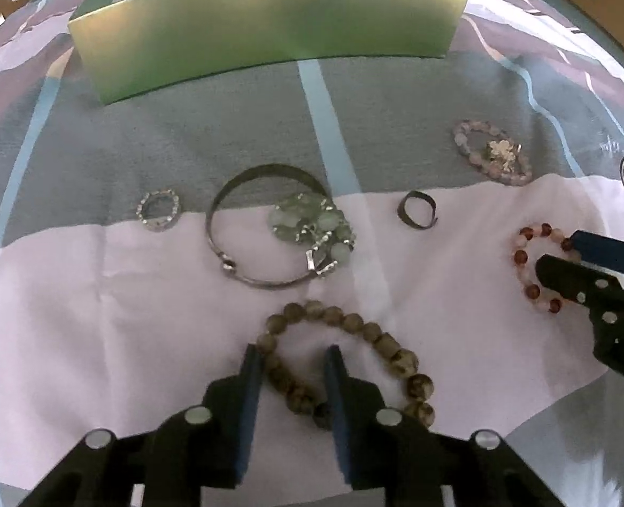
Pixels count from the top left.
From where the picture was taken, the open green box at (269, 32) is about 6.9 in away.
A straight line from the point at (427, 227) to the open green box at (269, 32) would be 6.0 in long.
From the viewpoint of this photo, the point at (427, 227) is 6.0 in away.
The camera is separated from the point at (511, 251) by 6.0 in.
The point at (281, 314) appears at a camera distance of 5.0 in.
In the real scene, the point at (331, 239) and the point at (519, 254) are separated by 4.0 in, point to point.
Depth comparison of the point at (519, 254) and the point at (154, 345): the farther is the point at (519, 254).
